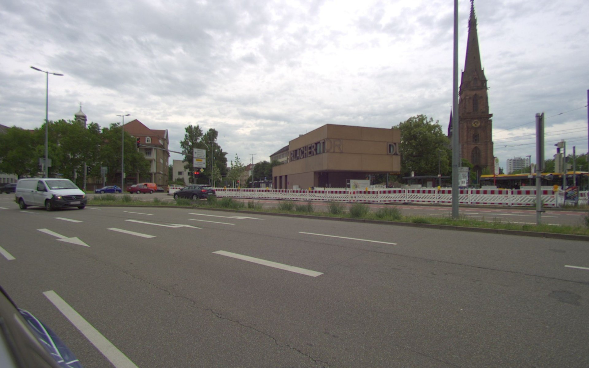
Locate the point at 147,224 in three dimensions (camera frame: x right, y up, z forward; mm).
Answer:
(-5411, -1535, 11627)

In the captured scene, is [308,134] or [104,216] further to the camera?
[308,134]

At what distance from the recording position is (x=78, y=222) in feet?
41.8

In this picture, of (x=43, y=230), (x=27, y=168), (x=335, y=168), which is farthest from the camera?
(x=27, y=168)

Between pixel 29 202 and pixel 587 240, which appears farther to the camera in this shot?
pixel 29 202

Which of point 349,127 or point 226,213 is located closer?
point 226,213

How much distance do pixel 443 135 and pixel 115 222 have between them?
8170 centimetres

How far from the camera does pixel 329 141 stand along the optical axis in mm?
31762

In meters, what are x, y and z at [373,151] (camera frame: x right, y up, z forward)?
(9.04, 3.32, 33.30)

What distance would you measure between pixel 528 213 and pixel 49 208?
25795 millimetres

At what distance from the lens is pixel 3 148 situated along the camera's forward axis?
253 ft

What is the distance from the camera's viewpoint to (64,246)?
763 cm

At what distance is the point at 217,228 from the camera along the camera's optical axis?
10.4 meters

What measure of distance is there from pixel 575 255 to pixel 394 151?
2945 cm

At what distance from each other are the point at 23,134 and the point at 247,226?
96533 millimetres

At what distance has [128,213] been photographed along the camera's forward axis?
16.1 m

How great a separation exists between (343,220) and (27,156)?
322 ft

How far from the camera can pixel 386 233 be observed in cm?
867

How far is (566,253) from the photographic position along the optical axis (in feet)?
19.8

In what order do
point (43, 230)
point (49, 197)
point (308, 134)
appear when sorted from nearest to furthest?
point (43, 230)
point (49, 197)
point (308, 134)

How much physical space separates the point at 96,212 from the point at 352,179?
26673mm

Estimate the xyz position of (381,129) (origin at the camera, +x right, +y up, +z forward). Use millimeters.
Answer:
(10078, 5702, 33673)

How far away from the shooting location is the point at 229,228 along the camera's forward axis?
407 inches
